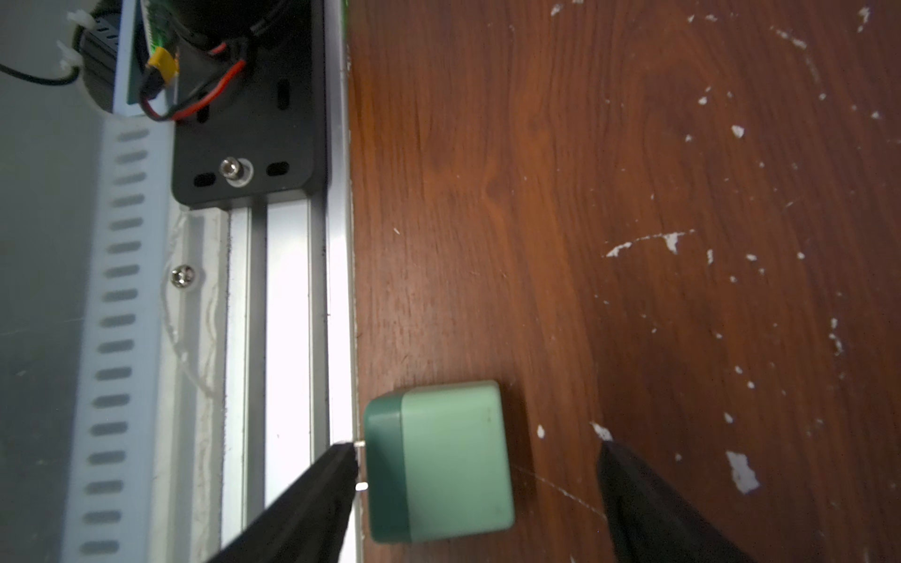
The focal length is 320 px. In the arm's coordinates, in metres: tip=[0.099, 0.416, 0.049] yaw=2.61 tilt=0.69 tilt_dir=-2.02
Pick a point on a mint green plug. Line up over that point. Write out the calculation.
Mint green plug: pixel (449, 462)
Going straight down, the gripper lands at: (476, 462)
Error right in the image: about -0.008 m
Error up in the image: about 0.000 m
Image right, in the arm's axes = (cos(yaw), sin(yaw)) = (cos(2.61), sin(2.61)) = (-0.862, 0.507)
Image up, in the arm's axes = (-sin(yaw), cos(yaw)) = (-0.507, -0.862)
Move = error right * image right + error up * image up = -0.008 * (-0.862, 0.507) + 0.000 * (-0.507, -0.862) = (0.007, -0.004) m
New position = tip + move = (0.099, 0.416) + (0.007, -0.004) = (0.106, 0.412) m
Length of the move = sqrt(0.007^2 + (-0.004)^2) = 0.008 m
Lined up before moving (within 0.02 m)? 0.008 < 0.02, so yes
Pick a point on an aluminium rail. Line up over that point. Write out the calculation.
Aluminium rail: pixel (288, 292)
Going straight down, the gripper lands at: (476, 462)
Error right in the image: about -0.085 m
Error up in the image: about 0.056 m
Image right, in the arm's axes = (cos(yaw), sin(yaw)) = (cos(2.61), sin(2.61)) = (-0.862, 0.507)
Image up, in the arm's axes = (-sin(yaw), cos(yaw)) = (-0.507, -0.862)
Move = error right * image right + error up * image up = -0.085 * (-0.862, 0.507) + 0.056 * (-0.507, -0.862) = (0.045, -0.091) m
New position = tip + move = (0.099, 0.416) + (0.045, -0.091) = (0.144, 0.325) m
Length of the move = sqrt(0.045^2 + (-0.091)^2) = 0.102 m
Lined up before moving (within 0.02 m)? 0.102 >= 0.02, so no
